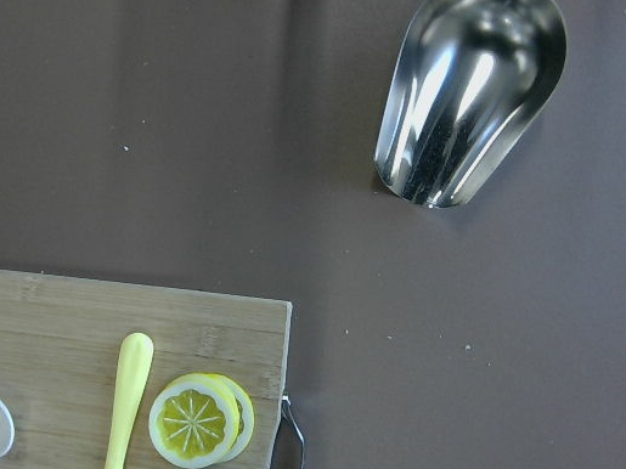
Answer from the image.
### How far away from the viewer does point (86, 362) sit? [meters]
about 0.387 meters

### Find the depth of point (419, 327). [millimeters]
about 386 millimeters

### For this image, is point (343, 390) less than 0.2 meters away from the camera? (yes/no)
no

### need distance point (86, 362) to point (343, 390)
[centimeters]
about 17.9 centimeters

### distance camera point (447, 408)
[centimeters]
about 38.3 centimeters

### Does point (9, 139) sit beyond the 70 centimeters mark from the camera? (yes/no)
no

